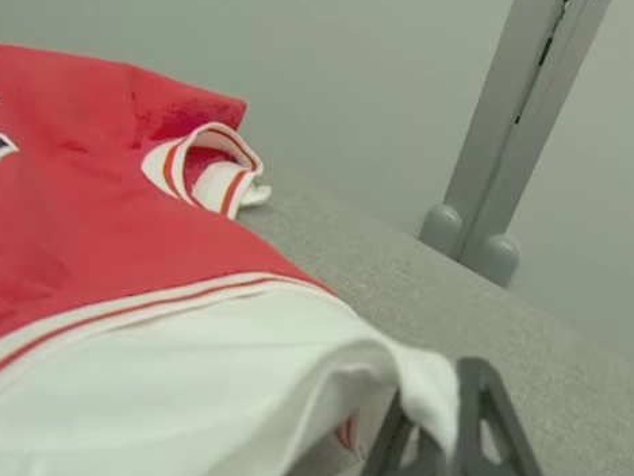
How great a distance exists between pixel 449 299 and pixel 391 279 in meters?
0.031

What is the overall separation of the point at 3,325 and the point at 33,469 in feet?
0.157

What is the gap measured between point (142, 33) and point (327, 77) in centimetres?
25.8

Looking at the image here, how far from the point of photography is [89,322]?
162mm

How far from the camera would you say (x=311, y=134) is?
2.442 feet

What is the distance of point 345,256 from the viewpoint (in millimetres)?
329

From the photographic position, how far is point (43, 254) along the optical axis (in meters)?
0.183

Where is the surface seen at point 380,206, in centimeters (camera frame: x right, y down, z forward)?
(6.9, -3.3, 72.2)

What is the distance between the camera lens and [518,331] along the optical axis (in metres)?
0.317

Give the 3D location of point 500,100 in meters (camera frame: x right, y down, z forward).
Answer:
(0.167, -0.124, 0.603)

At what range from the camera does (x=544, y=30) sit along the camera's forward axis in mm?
559

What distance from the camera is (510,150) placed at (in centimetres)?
61.3

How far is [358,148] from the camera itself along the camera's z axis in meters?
0.712

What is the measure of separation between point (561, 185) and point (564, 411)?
37.0 centimetres

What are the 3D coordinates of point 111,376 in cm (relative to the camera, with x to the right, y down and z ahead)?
(-4.3, 2.9, 14.5)

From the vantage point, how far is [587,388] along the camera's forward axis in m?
0.285

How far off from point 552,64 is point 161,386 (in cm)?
51.6

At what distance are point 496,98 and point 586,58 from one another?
87 millimetres
